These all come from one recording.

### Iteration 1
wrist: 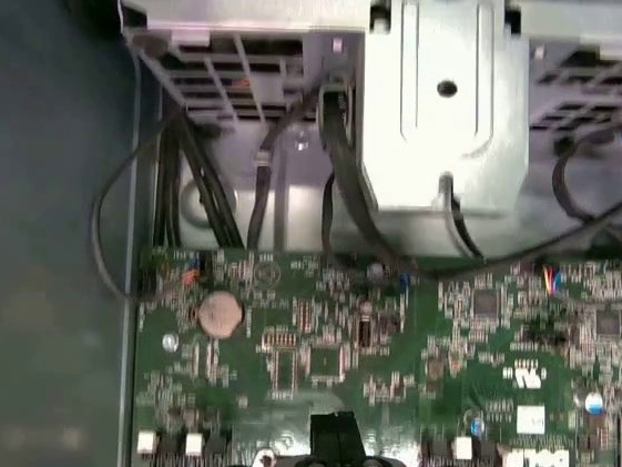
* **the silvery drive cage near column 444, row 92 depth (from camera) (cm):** 13.1

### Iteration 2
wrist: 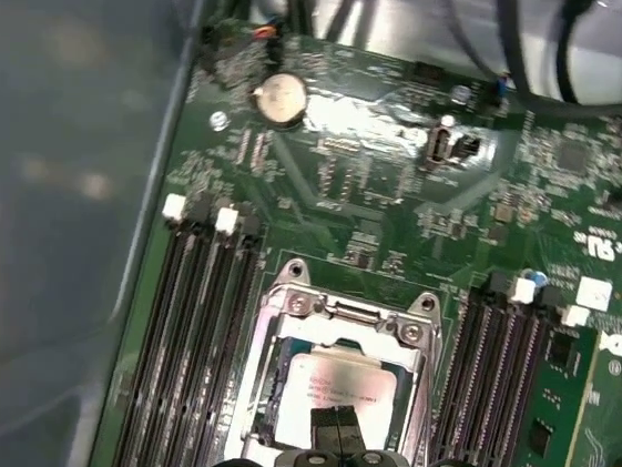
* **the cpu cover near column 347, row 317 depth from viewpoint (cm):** 17.5
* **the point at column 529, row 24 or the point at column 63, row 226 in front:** point at column 63, row 226
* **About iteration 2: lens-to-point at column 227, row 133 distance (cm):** 18.5
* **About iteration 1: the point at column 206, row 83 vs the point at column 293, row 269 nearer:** point at column 206, row 83

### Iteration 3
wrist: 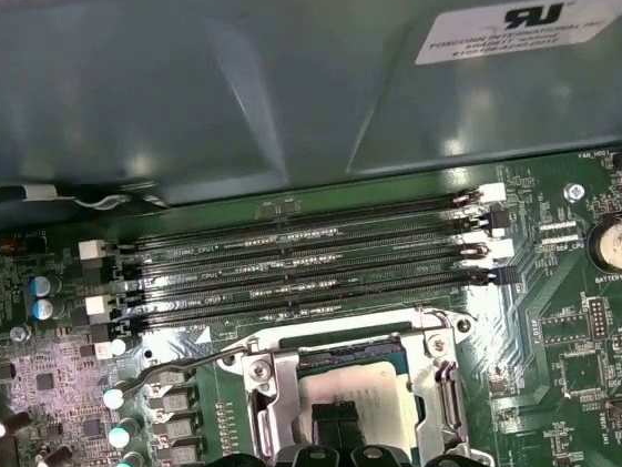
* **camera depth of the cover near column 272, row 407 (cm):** 16.6
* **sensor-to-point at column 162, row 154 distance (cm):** 11.9
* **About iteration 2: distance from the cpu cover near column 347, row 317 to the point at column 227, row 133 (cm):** 9.0
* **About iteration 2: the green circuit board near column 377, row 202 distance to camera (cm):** 18.3
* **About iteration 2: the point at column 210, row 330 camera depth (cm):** 17.8
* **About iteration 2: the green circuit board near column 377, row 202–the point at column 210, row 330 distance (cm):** 8.6
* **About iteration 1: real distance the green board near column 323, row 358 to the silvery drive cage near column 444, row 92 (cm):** 12.7
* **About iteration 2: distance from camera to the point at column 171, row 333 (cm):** 17.8
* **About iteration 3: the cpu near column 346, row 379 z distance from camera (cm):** 16.5
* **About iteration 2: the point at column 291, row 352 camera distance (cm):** 17.5
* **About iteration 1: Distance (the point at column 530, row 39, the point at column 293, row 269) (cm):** 12.8
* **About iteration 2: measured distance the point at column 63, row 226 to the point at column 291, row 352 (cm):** 9.5
